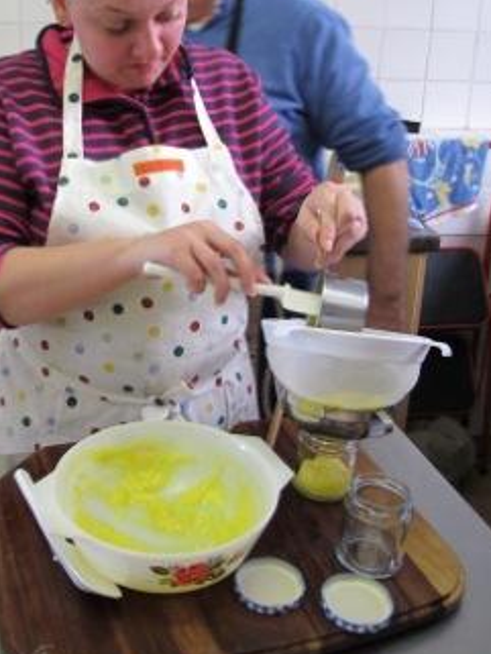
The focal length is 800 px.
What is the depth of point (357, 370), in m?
0.753
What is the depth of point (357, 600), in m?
0.672
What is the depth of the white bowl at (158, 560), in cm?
75.1
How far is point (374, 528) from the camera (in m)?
0.732
